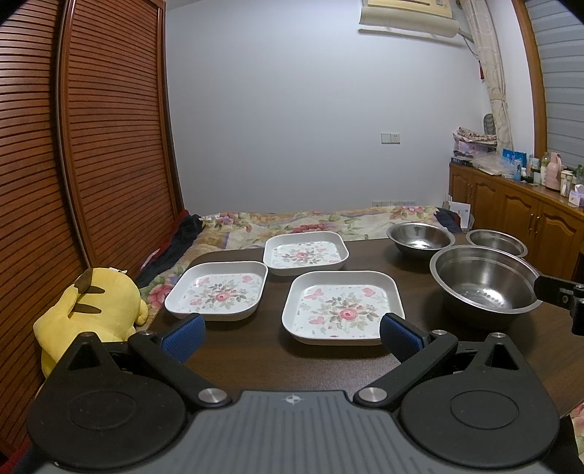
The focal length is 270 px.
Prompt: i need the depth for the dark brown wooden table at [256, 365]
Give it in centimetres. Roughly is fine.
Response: 28 centimetres

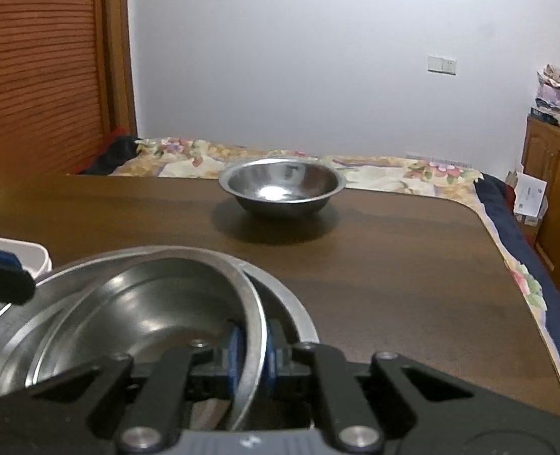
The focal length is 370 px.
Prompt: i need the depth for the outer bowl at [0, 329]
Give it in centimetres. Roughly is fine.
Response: 14 centimetres

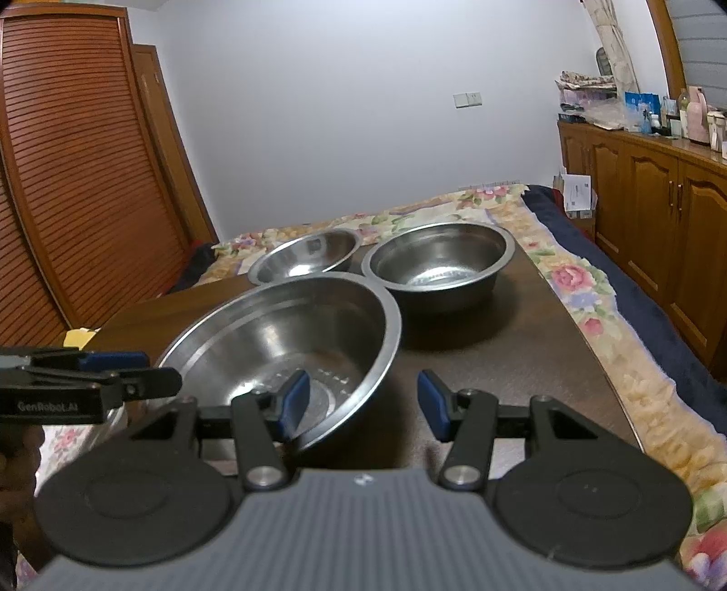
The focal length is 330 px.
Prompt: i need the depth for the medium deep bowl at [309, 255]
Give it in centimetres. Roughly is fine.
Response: 40 centimetres

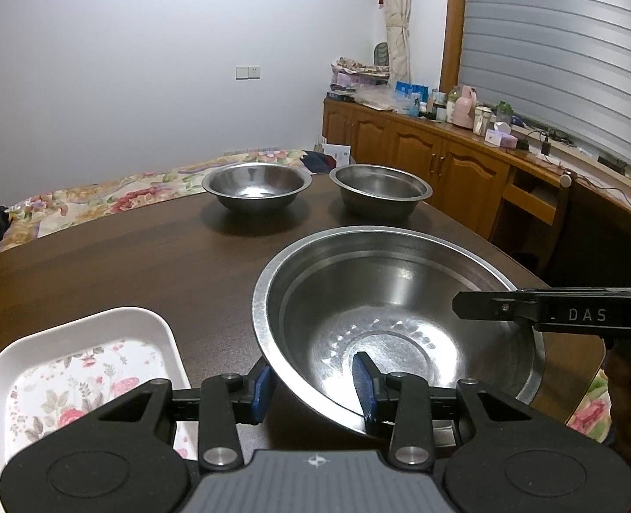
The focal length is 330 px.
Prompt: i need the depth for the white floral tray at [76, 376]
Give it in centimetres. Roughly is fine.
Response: 15 centimetres

